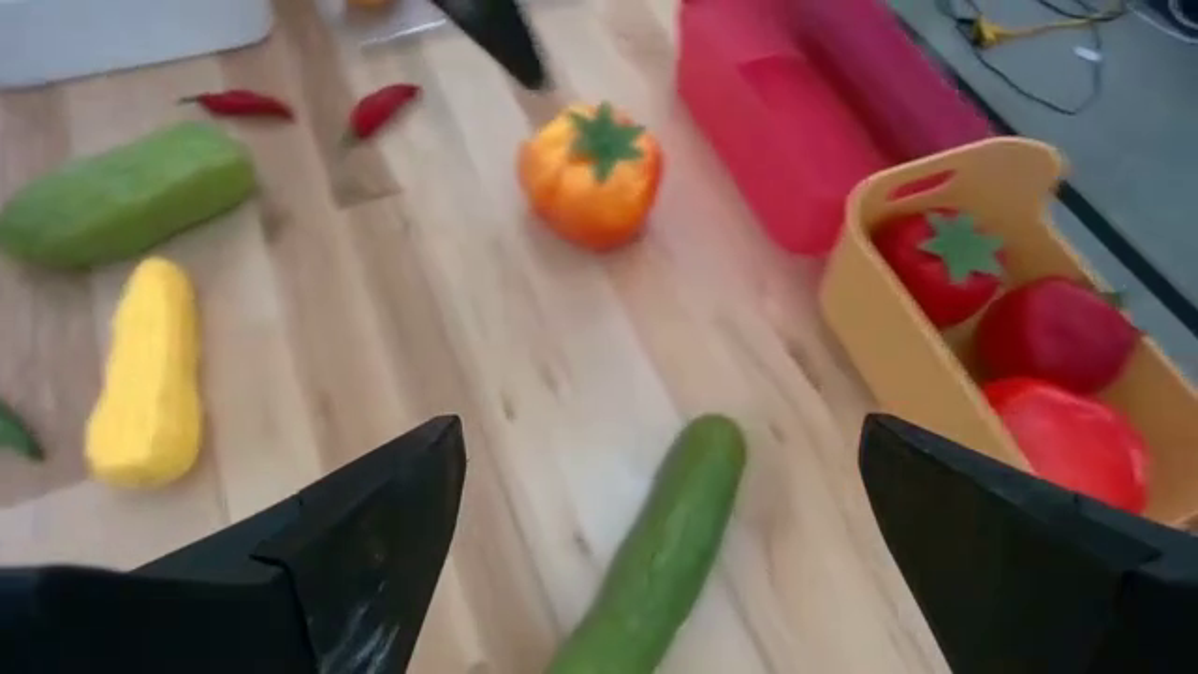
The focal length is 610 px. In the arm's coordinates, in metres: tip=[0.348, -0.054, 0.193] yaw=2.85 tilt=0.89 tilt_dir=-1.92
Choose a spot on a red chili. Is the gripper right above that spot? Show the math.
Red chili: pixel (377, 109)
Spot straight below the gripper: (605, 585)
Error right in the image ≈ -0.149 m
Error up in the image ≈ 0.283 m
Image right, in the arm's axes = (cos(yaw), sin(yaw)) = (cos(2.85), sin(2.85)) = (-0.958, 0.287)
Image up, in the arm's axes = (-sin(yaw), cos(yaw)) = (-0.287, -0.958)
Move = error right * image right + error up * image up = -0.149 * (-0.958, 0.287) + 0.283 * (-0.287, -0.958) = (0.062, -0.314) m
New position = tip + move = (0.348, -0.054) + (0.062, -0.314) = (0.410, -0.368) m
Distance to move = sqrt(0.062^2 + (-0.314)^2) = 0.320 m
Lined up (within 0.02 m)? 0.320 >= 0.02, so no
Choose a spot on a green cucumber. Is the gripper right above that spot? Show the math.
Green cucumber: pixel (618, 644)
Spot straight below the gripper: (605, 585)
Error right in the image ≈ 0.005 m
Error up in the image ≈ -0.024 m
Image right, in the arm's axes = (cos(yaw), sin(yaw)) = (cos(2.85), sin(2.85)) = (-0.958, 0.287)
Image up, in the arm's axes = (-sin(yaw), cos(yaw)) = (-0.287, -0.958)
Move = error right * image right + error up * image up = 0.005 * (-0.958, 0.287) + (-0.024) * (-0.287, -0.958) = (0.002, 0.024) m
New position = tip + move = (0.348, -0.054) + (0.002, 0.024) = (0.350, -0.030) m
Distance to move = sqrt(0.002^2 + 0.024^2) = 0.024 m
Lined up (within 0.02 m)? 0.024 >= 0.02, so no
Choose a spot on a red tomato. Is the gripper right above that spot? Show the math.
Red tomato: pixel (942, 255)
Spot straight below the gripper: (605, 585)
Error right in the image ≈ 0.168 m
Error up in the image ≈ 0.152 m
Image right, in the arm's axes = (cos(yaw), sin(yaw)) = (cos(2.85), sin(2.85)) = (-0.958, 0.287)
Image up, in the arm's axes = (-sin(yaw), cos(yaw)) = (-0.287, -0.958)
Move = error right * image right + error up * image up = 0.168 * (-0.958, 0.287) + 0.152 * (-0.287, -0.958) = (-0.205, -0.097) m
New position = tip + move = (0.348, -0.054) + (-0.205, -0.097) = (0.143, -0.151) m
Distance to move = sqrt((-0.205)^2 + (-0.097)^2) = 0.227 m
Lined up (within 0.02 m)? 0.227 >= 0.02, so no
